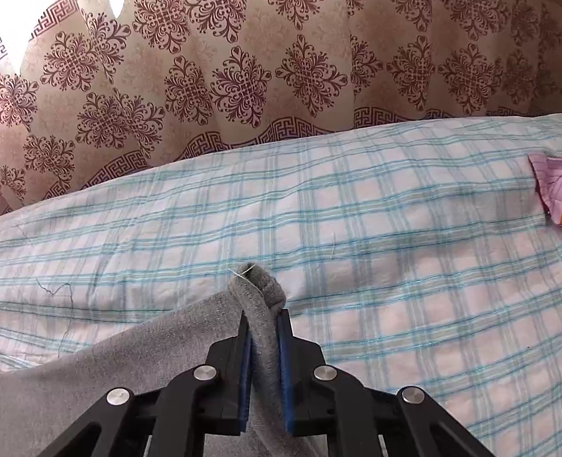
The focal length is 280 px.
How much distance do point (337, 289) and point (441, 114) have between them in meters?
0.491

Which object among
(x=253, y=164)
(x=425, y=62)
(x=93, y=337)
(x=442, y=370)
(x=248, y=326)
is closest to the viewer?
(x=248, y=326)

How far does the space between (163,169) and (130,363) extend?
0.223 meters

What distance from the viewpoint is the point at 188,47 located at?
14.68 inches

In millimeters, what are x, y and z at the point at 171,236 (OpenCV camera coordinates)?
(-95, 7, 235)

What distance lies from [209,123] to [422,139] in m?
0.369

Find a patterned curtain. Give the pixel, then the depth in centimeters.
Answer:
(222, 56), 37.4 centimeters

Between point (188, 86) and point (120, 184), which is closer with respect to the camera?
point (120, 184)

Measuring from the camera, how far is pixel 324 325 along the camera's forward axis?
0.557 ft

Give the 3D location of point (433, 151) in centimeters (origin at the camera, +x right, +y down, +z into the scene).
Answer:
(13.5, -7.0, 21.9)

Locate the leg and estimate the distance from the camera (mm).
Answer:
(84, 383), 152 mm

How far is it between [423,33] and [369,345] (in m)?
0.494

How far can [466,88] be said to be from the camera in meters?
0.420

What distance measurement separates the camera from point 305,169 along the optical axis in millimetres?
253

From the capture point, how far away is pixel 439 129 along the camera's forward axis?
9.66 inches

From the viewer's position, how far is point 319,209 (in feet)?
0.705

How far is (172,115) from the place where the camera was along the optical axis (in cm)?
43.9

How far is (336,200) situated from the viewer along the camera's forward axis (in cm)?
21.6

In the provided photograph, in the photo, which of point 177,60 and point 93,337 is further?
point 177,60
